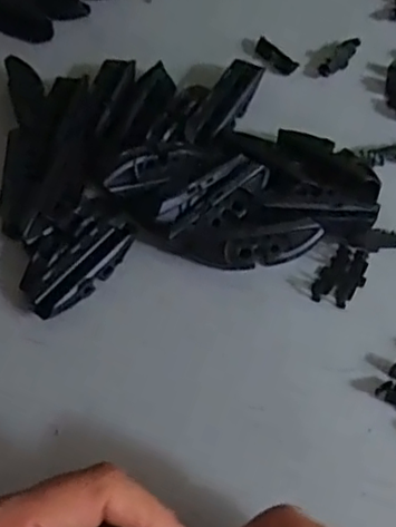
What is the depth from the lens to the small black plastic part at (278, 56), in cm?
45.5
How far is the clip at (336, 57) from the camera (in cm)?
44.9
